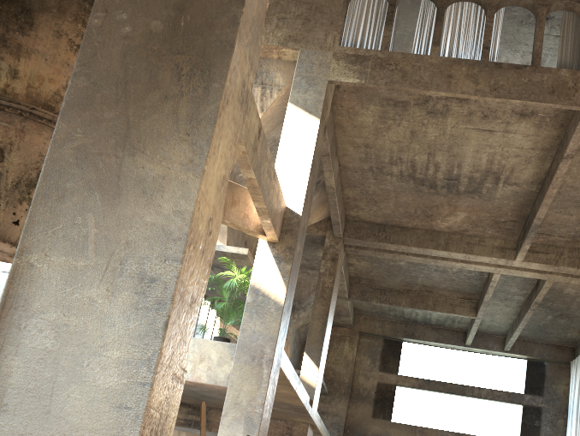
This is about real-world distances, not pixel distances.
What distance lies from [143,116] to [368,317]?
23933 mm

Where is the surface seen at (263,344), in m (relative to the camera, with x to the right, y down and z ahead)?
(-0.40, 1.96, 11.52)

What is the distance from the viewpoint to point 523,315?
23327 millimetres

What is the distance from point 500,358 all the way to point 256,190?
1918 inches

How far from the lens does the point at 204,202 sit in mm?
5062

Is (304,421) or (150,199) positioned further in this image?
(304,421)

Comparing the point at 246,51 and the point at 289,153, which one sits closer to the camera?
the point at 246,51

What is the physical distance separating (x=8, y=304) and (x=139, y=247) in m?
0.88

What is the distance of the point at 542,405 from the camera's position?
26.6m

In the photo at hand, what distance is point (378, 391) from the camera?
1084 inches

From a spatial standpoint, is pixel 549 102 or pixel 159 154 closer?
pixel 159 154

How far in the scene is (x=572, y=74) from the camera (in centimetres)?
1278

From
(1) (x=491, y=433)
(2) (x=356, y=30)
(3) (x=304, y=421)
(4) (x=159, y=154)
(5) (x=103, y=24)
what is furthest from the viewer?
(1) (x=491, y=433)

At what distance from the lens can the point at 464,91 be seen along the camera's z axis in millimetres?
12889

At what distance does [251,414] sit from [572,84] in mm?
7606

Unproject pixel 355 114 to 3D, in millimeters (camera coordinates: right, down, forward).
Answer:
(1315, -2049, 15252)

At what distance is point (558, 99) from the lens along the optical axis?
1261cm

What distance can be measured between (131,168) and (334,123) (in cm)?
1098

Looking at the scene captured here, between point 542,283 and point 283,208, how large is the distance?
1122cm

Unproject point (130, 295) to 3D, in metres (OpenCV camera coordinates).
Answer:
(-0.99, 0.48, 4.70)

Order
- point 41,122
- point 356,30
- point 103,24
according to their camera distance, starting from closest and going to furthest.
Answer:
point 103,24, point 41,122, point 356,30

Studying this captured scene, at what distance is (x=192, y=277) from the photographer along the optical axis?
4.97 metres

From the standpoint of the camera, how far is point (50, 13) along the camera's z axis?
25.2 feet
